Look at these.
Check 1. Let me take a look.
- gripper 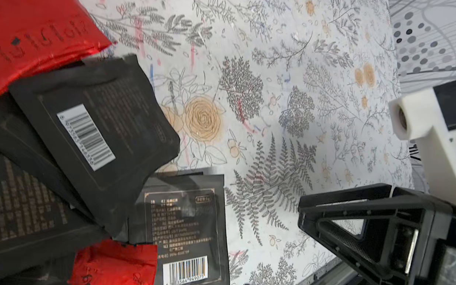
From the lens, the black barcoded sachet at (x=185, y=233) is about 19.0 centimetres away.
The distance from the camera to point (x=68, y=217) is 12.7 centimetres.
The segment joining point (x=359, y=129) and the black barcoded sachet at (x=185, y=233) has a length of 33.6 centimetres.
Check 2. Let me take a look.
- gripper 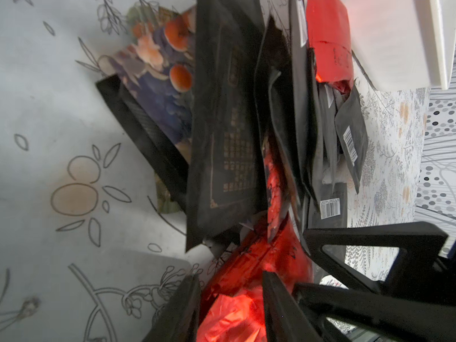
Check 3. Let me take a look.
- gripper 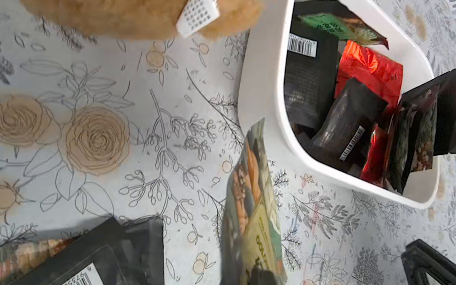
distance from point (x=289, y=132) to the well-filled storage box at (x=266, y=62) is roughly 5.0 centimetres
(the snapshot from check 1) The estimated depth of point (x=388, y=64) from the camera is 51.5 centimetres.
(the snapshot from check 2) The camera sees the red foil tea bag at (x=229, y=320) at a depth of 9.9 centimetres.
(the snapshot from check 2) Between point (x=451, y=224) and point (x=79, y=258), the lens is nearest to point (x=79, y=258).
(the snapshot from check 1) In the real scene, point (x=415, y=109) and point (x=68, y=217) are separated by 23.1 centimetres, point to point.
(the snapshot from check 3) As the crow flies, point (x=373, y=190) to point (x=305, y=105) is 8.3 centimetres.
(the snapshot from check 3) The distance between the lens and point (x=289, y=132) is 19.6 centimetres.
